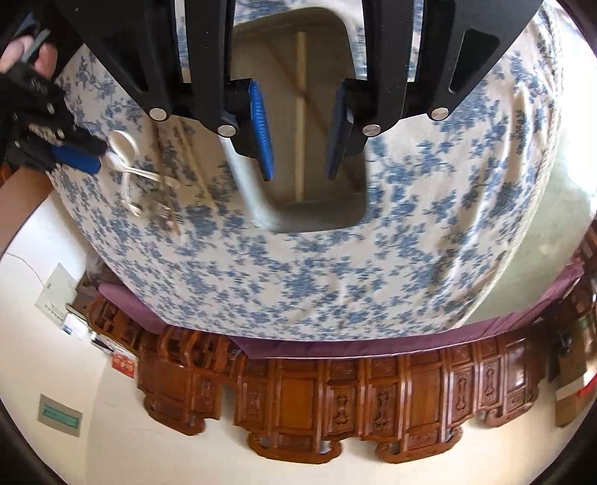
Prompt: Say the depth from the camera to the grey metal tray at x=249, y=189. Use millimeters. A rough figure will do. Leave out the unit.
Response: 235

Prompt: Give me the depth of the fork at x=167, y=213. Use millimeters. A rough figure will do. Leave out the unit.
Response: 310

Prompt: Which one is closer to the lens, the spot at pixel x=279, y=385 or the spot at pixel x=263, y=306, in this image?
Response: spot at pixel x=263, y=306

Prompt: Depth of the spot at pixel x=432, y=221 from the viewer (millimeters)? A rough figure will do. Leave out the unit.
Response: 283

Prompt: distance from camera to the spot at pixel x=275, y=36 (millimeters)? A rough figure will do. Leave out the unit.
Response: 155

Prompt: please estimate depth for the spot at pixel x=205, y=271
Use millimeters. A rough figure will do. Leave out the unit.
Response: 415

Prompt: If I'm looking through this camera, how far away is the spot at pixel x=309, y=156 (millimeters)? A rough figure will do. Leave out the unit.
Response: 243

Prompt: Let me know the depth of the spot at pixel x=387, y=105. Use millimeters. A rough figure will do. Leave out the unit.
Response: 64

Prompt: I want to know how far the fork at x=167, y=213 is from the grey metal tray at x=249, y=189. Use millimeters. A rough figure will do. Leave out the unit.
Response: 167

